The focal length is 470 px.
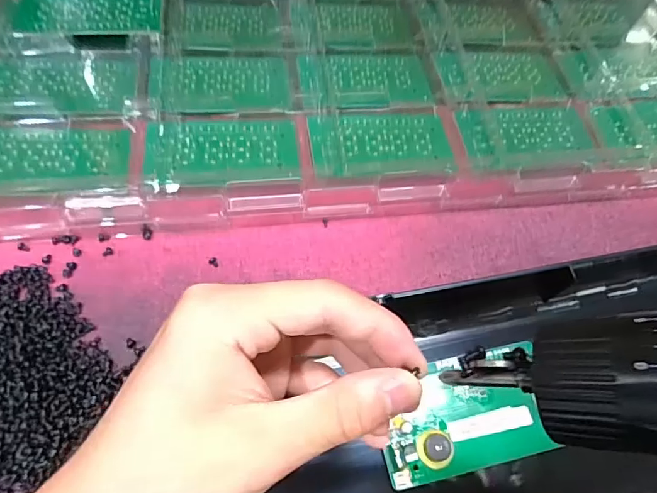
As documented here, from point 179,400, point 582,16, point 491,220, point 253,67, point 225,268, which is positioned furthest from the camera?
point 582,16

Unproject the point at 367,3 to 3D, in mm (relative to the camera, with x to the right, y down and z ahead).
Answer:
(36, -226, 436)

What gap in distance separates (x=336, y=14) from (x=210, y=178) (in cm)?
21.0

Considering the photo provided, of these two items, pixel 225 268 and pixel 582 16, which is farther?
pixel 582 16

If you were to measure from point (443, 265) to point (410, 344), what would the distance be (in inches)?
6.47

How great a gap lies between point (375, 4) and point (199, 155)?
0.777ft

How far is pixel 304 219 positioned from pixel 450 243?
103 millimetres

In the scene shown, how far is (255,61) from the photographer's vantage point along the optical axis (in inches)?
15.14

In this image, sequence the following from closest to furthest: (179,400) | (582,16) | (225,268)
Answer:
(179,400) < (225,268) < (582,16)

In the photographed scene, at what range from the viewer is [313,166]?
33.4cm

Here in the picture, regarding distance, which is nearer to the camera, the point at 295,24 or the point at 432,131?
the point at 432,131

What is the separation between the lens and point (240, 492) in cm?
14.8

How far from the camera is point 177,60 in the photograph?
37.2cm

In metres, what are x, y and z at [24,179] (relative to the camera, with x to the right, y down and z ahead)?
(-0.199, -0.044, 0.307)

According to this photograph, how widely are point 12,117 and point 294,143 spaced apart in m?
0.20

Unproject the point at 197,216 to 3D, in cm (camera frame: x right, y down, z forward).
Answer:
(-8.8, -2.0, 31.5)

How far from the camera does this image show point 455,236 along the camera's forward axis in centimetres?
33.2

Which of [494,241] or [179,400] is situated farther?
[494,241]

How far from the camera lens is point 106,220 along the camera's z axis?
1.000 ft

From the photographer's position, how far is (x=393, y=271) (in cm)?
31.5

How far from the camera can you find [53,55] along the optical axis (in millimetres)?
355

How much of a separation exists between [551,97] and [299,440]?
363mm

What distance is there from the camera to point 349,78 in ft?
1.25
